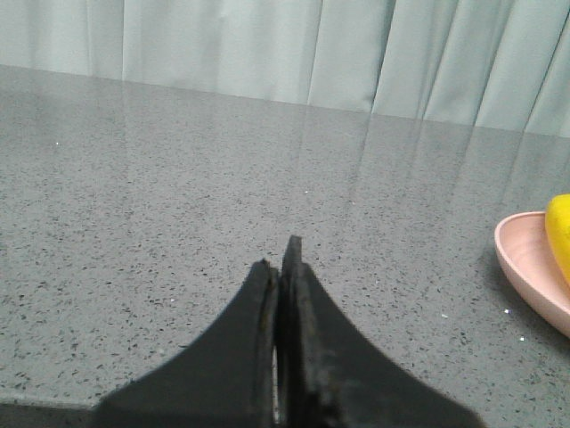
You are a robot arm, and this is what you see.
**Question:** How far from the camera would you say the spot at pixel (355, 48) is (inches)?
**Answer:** 28.5 in

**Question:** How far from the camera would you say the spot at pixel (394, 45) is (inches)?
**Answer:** 28.5 in

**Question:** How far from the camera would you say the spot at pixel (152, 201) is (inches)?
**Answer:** 13.7 in

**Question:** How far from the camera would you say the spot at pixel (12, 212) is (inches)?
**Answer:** 11.9 in

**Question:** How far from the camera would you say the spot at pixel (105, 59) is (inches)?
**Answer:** 28.4 in

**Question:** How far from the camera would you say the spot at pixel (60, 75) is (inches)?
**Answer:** 27.9 in

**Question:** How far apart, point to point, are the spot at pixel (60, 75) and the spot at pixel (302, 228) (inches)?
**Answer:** 22.6 in

